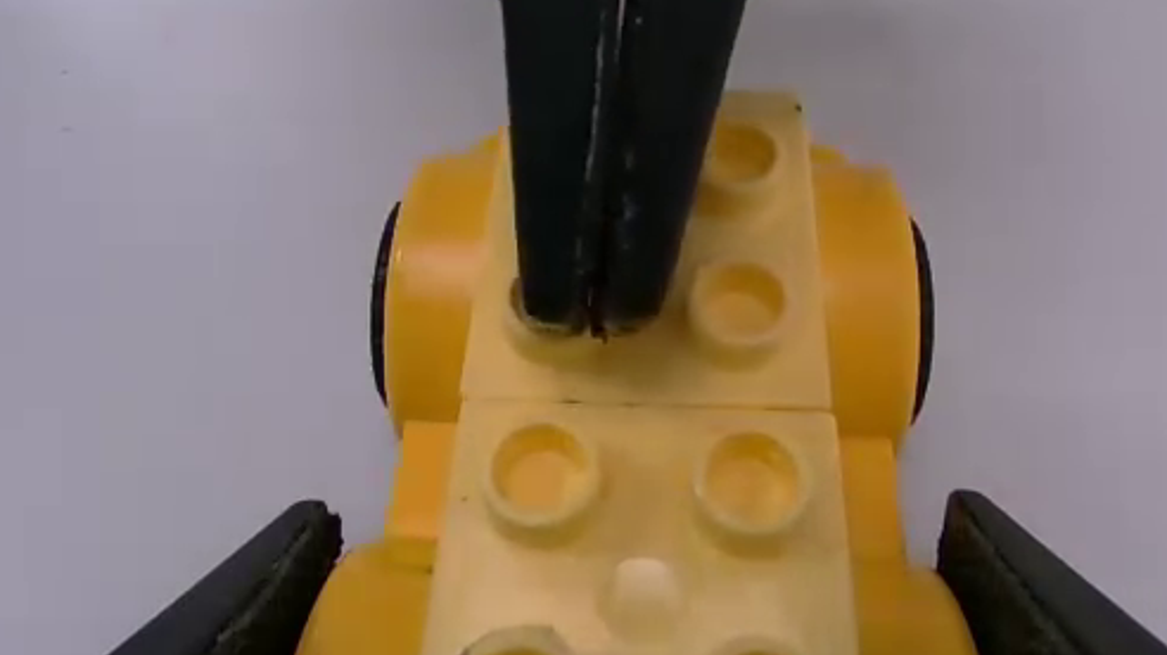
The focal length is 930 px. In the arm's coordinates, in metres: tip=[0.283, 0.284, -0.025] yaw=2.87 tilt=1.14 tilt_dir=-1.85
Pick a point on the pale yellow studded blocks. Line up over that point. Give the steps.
Pale yellow studded blocks: at (648, 537)
Spot straight below the gripper: (640, 553)
Error right in the picture ≈ 0.000 m
Error up in the picture ≈ -0.009 m
Picture right, in the arm's axes = (cos(yaw), sin(yaw)) = (cos(2.87), sin(2.87)) = (-0.963, 0.268)
Picture up, in the arm's axes = (-sin(yaw), cos(yaw)) = (-0.268, -0.963)
Move = error right × picture right + error up × picture up = 0.000 × (-0.963, 0.268) + (-0.009) × (-0.268, -0.963) = (0.002, 0.009) m
Goal = tip + move = (0.283, 0.284) + (0.002, 0.009) = (0.285, 0.293) m
Length of the move = √(0.002² + 0.009²) = 0.009 m
Lined up before moving (within 0.02 m)? 0.009 < 0.02, so yes
